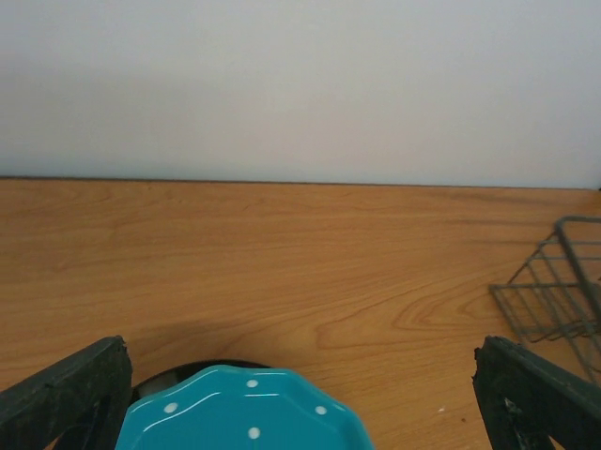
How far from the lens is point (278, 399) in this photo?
9.88 inches

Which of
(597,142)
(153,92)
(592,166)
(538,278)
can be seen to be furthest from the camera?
(592,166)

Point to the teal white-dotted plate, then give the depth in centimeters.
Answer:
(246, 424), 23.9 centimeters

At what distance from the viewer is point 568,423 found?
0.206ft

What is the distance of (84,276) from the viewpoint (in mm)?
319

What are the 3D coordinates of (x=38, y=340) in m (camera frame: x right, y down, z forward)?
(-0.199, 0.088, 0.279)

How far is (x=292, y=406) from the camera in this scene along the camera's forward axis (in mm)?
250

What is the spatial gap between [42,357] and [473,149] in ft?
1.80

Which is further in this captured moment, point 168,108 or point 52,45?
point 168,108

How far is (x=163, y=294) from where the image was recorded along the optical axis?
33.0cm

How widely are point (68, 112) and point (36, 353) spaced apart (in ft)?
0.68

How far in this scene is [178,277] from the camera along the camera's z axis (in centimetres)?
34.5

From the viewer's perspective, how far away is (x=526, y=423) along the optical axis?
0.08 m

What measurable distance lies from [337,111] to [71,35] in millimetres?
251

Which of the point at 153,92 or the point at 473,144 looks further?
the point at 473,144

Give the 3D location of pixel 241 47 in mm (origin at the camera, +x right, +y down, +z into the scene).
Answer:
(-48, -156, 318)

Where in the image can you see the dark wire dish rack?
(556, 286)

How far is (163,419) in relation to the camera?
0.747 ft

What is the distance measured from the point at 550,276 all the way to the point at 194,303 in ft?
1.59
